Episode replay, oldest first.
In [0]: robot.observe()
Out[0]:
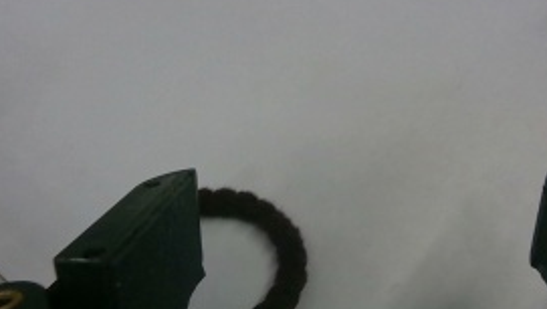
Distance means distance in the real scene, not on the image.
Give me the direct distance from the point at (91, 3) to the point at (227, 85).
9.0 cm.

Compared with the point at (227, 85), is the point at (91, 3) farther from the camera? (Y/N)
Y.

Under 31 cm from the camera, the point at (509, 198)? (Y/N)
Y.

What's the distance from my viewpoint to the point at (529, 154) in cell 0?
14.5 cm.

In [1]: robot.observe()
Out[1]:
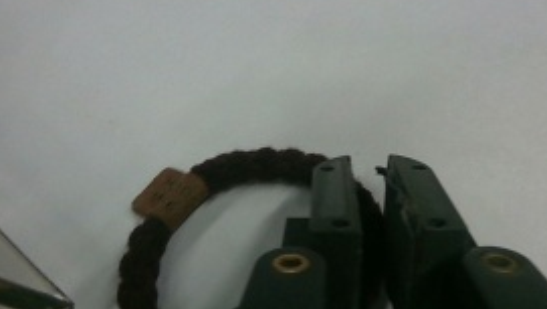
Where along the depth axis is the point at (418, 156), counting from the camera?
12.1 cm.

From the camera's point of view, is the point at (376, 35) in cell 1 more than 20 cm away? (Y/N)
N.

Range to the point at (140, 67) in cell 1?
14.8 cm.

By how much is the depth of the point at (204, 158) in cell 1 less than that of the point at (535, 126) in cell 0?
2.4 cm.

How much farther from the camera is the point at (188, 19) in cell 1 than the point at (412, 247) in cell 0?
2.7 cm.

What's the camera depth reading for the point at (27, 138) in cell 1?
13.8 cm.

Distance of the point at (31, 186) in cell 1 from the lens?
12.9 cm.

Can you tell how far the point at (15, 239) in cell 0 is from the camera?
14.9 cm.

